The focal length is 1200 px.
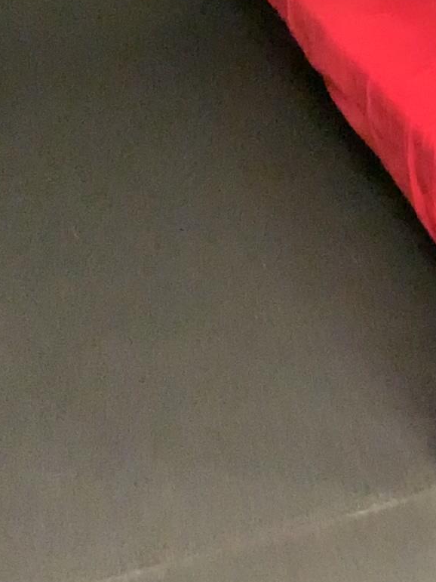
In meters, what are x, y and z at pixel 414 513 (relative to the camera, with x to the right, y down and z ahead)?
(0.31, 0.35, 1.94)

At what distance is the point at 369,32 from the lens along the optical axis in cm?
252

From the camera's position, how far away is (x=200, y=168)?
9.39 feet

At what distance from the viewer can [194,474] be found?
2051 mm

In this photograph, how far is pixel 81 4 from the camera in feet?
12.3

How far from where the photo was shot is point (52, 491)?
2044 mm

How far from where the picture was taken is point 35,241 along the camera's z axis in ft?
8.70

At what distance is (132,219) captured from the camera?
106 inches

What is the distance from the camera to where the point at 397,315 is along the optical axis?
2.35 metres

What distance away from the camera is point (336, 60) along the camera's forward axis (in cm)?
251
